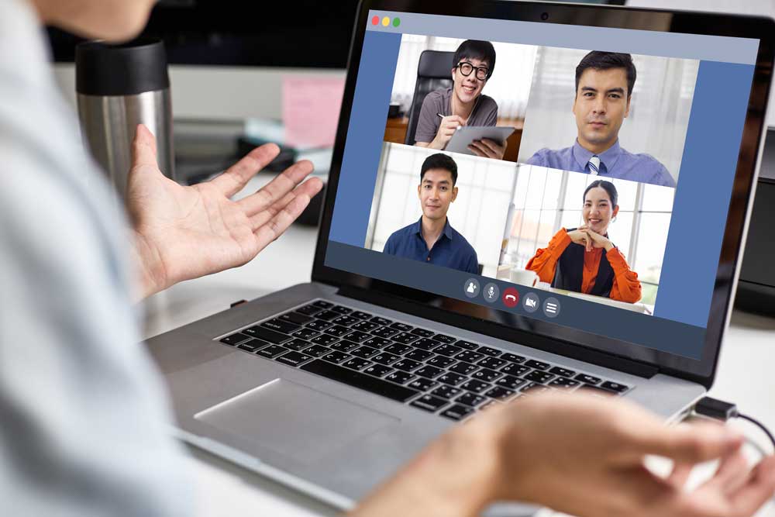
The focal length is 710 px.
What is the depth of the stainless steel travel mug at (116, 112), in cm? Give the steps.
Opposite edges: (116, 44), (125, 199)
Actual size ≈ 19.8 cm
Apparent size = √((125 − 116)² + (199 − 44)²) = 155 px
Distance = focal length × actual size ÷ apparent size = 710 × 19.8 ÷ 155 = 90.7 cm
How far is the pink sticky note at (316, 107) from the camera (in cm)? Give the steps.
Opposite edges: (312, 74), (312, 148)
Actual size ≈ 12.9 cm
Apparent size = 148 − 74 = 74 px
Distance = focal length × actual size ÷ apparent size = 710 × 12.9 ÷ 74 = 123.8 cm
